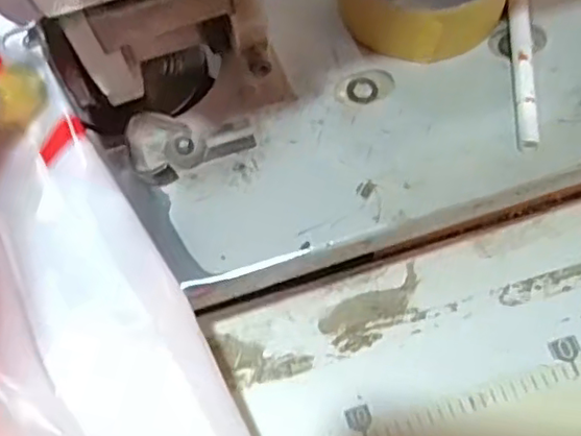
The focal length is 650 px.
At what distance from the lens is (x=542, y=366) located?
28.9 centimetres

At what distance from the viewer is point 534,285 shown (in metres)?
0.307

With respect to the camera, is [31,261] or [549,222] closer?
[31,261]

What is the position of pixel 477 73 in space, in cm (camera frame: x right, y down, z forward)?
(8.6, -6.6, 30.1)

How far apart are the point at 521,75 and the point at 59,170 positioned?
204 mm

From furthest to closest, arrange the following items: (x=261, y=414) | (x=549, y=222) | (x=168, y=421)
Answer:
(x=549, y=222)
(x=261, y=414)
(x=168, y=421)

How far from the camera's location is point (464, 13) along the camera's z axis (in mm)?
284

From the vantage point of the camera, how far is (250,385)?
29.6 cm

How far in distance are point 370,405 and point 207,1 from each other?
17.9 cm

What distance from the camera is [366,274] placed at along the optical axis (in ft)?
1.040

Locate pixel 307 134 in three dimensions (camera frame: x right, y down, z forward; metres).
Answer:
(0.008, -0.037, 0.292)

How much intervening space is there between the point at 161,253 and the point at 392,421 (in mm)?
124

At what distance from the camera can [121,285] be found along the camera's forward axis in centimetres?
26.6

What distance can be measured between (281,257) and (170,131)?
3.01 inches

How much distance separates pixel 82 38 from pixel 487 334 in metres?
0.209

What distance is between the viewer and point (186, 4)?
0.241 m

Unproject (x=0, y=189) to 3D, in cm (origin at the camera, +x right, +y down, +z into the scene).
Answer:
(-12.6, -1.2, 29.7)

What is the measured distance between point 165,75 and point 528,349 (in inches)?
8.31

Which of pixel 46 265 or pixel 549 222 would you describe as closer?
pixel 46 265

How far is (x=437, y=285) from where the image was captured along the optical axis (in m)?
0.311

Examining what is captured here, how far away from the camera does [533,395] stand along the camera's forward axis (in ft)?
0.926

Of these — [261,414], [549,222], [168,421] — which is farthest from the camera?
[549,222]

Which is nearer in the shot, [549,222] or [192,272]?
[192,272]
